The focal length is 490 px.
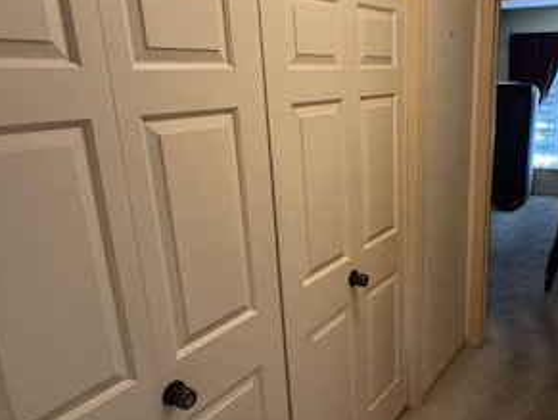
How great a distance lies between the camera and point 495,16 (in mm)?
2310

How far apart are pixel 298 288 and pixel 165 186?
581mm

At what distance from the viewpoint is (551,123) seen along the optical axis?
5.97 m

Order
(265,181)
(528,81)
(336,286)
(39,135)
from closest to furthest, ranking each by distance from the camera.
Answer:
(39,135) → (265,181) → (336,286) → (528,81)

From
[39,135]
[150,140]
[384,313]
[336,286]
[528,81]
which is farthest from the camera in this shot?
[528,81]

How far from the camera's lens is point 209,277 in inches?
48.7

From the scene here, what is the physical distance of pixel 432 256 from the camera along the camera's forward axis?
221 cm

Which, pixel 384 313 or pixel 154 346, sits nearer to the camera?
pixel 154 346

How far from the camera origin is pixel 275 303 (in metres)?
1.44

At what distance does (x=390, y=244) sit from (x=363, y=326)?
349mm

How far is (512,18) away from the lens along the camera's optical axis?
5771 millimetres

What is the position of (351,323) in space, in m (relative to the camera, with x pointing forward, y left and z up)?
(1.80, -0.29, -0.43)

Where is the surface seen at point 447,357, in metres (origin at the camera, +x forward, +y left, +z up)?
(2.54, -0.95, -0.82)

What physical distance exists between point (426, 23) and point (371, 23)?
1.18ft

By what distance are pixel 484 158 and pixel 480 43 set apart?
582 millimetres

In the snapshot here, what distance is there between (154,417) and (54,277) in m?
0.41

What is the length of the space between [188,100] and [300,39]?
0.45 m

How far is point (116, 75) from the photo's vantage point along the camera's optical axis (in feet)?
3.29

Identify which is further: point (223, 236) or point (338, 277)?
point (338, 277)

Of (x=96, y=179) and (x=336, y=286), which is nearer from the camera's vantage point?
(x=96, y=179)

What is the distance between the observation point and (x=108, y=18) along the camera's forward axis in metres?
0.98

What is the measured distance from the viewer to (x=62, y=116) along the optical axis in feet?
3.06

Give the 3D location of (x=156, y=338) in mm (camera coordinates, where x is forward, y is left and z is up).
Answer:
(1128, 255, -286)
